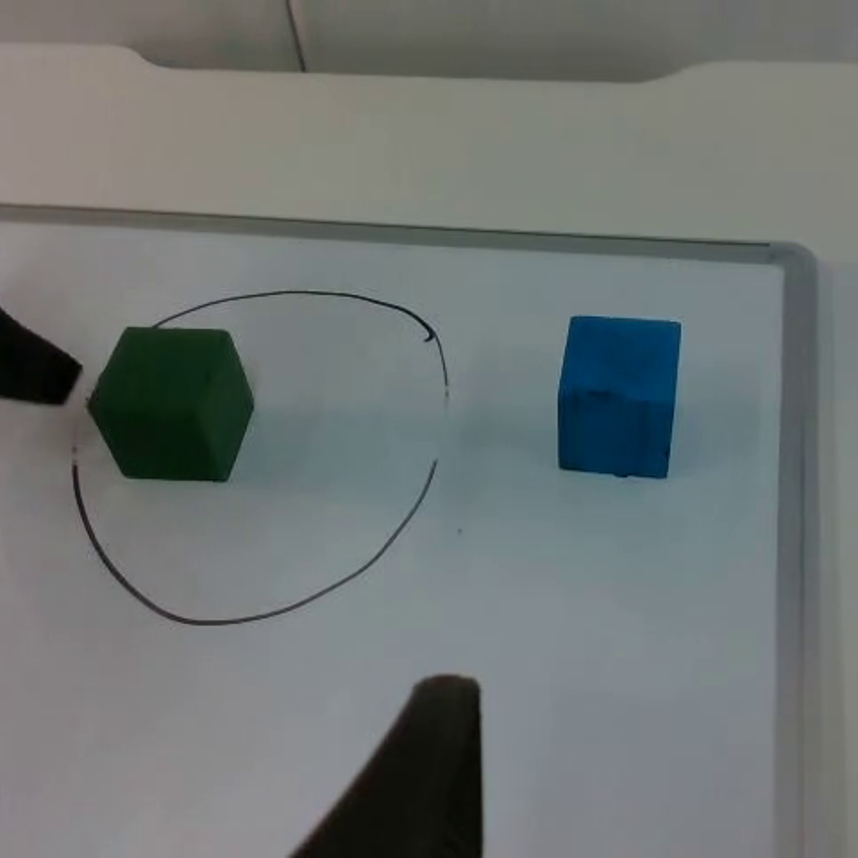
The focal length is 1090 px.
Q: In a left-to-right mirrored copy of this picture, which half holds the blue cube at (x=621, y=361): left or right?
A: left
Q: If the blue cube at (x=621, y=361) were moved slightly rightward in the frame, would it get farther from the green cube at (x=172, y=403) in the image?
A: yes
Q: Moving the green cube at (x=172, y=403) away from the photo's centre by pushing: which side is the pusher on, left or right?
A: right
